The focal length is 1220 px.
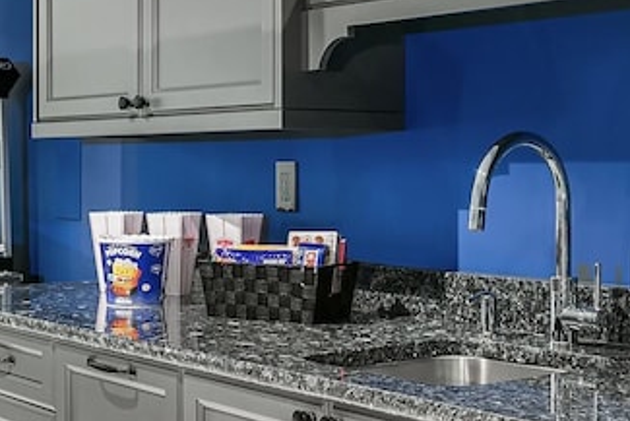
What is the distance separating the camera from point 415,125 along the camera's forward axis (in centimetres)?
278

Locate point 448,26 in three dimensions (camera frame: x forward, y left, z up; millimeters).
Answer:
(2606, -284, 392)

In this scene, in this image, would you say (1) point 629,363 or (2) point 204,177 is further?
(2) point 204,177

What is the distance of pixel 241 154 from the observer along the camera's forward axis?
330 centimetres

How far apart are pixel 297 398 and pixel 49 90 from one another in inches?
61.9

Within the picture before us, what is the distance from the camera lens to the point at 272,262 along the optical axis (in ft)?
8.74

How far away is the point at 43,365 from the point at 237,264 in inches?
19.6

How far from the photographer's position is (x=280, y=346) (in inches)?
90.4

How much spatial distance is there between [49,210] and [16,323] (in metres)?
1.32

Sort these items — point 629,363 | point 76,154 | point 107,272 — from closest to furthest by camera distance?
point 629,363 < point 107,272 < point 76,154

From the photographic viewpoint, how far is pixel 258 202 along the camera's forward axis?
3244 mm

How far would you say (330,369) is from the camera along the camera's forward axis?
2.06 metres

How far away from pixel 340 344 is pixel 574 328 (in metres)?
0.44

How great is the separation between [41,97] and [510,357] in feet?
5.31

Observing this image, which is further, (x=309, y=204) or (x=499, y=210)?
(x=309, y=204)

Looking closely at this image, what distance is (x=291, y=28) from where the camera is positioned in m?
2.55

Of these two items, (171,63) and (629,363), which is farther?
(171,63)

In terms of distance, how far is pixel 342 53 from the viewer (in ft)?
8.63

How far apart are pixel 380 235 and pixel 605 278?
65 cm

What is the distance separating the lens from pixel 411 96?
2.79 meters

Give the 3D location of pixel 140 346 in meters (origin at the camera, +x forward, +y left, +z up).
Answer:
(2.39, 0.34, -0.27)

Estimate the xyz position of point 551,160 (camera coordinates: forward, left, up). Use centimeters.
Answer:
(231, -44, 9)

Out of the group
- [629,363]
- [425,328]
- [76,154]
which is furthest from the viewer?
[76,154]
